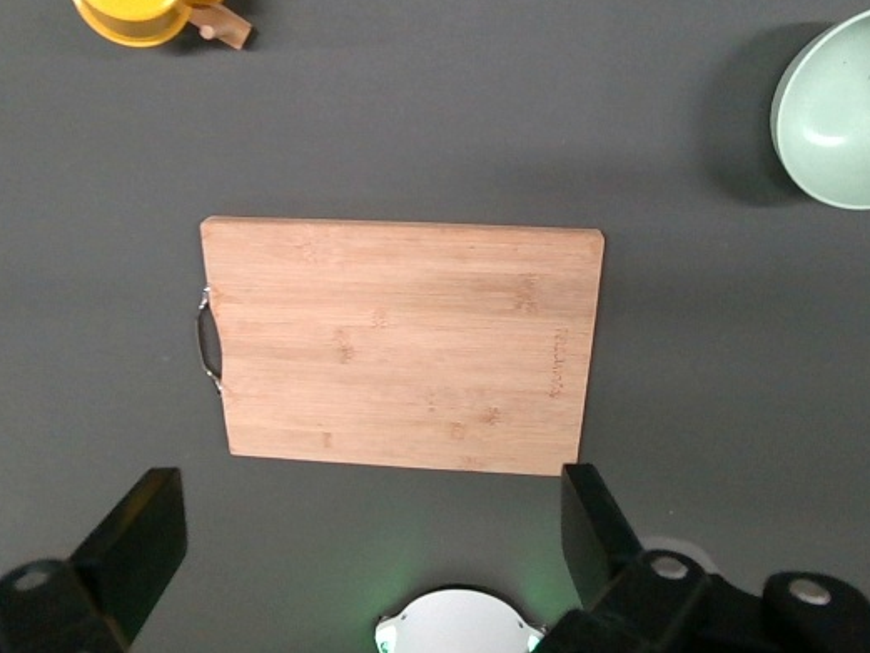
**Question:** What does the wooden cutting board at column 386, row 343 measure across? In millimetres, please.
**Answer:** 323

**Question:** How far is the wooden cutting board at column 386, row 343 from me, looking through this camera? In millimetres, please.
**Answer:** 561

